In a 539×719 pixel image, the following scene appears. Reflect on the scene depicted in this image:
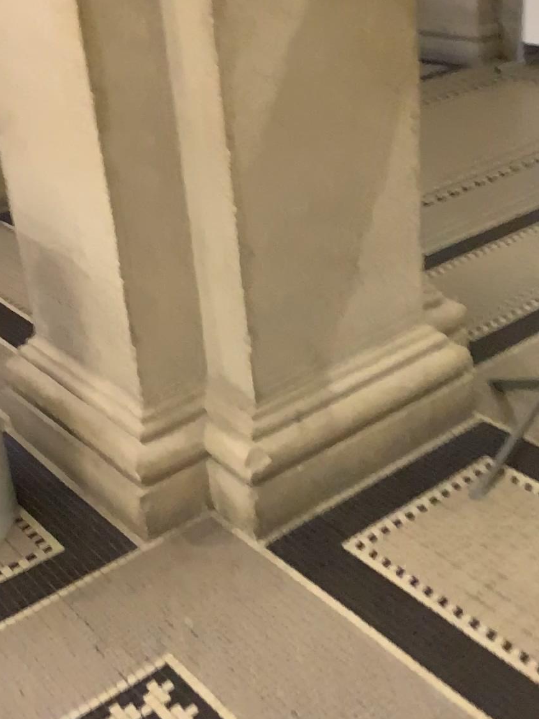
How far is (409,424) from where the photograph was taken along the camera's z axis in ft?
8.25

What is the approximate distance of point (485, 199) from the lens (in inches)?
162

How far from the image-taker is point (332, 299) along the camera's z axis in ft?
7.60

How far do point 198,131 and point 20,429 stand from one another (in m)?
1.06

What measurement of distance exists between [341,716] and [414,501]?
663 millimetres

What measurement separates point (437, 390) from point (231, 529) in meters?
0.64

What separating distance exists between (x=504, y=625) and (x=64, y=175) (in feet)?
4.25

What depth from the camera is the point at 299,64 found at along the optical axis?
2.04 meters

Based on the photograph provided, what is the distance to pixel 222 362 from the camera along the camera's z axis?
2255 mm

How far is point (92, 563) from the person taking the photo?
2.30 m

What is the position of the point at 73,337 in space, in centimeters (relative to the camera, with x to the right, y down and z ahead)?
(-48, -5, 253)

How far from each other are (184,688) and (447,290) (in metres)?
1.83

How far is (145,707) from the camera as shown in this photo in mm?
1899

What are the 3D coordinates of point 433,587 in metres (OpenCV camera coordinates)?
(0.34, 0.47, 2.12)

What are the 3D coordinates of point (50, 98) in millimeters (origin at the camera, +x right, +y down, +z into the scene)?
(-461, -547, 2124)

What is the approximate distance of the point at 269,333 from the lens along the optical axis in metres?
2.23

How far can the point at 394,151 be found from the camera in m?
2.27
